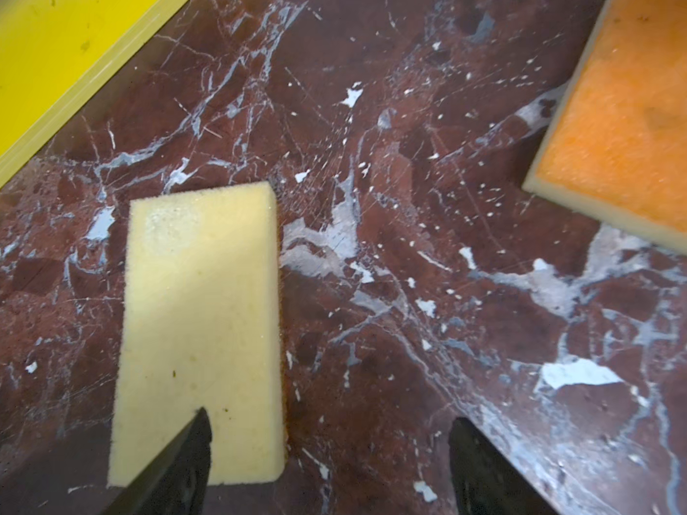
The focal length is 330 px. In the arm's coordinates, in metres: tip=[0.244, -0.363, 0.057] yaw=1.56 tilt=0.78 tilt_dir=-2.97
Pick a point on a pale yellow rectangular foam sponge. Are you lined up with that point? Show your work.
Pale yellow rectangular foam sponge: at (201, 344)
Going straight down, the gripper lands at: (346, 413)
Gap right in the picture ≈ -0.061 m
Gap up in the picture ≈ 0.026 m
Picture right, in the arm's axes = (cos(yaw), sin(yaw)) = (cos(1.56), sin(1.56)) = (0.011, 1.000)
Picture up, in the arm's axes = (-sin(yaw), cos(yaw)) = (-1.000, 0.011)
Move = gap right × picture right + gap up × picture up = -0.061 × (0.011, 1.000) + 0.026 × (-1.000, 0.011) = (-0.027, -0.061) m
Goal = tip + move = (0.244, -0.363) + (-0.027, -0.061) = (0.217, -0.424) m
Length of the move = √((-0.027)² + (-0.061)²) = 0.067 m
Lined up (within 0.02 m)? 0.067 ≥ 0.02, so no
